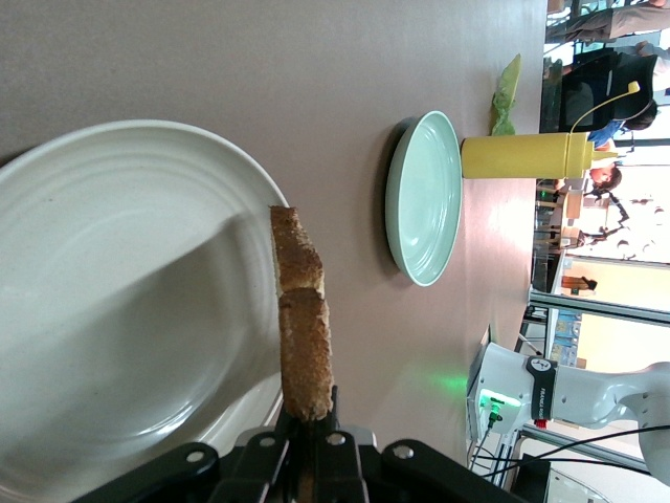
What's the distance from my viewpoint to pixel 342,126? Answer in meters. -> 0.349 m.
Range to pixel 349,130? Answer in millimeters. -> 358 mm.
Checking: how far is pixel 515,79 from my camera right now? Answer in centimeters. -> 81.1 cm.
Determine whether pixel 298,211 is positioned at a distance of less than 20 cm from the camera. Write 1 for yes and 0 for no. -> 0
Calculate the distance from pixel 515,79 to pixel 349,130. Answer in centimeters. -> 62.2 cm.
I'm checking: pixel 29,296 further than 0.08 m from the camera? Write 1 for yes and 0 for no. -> 1
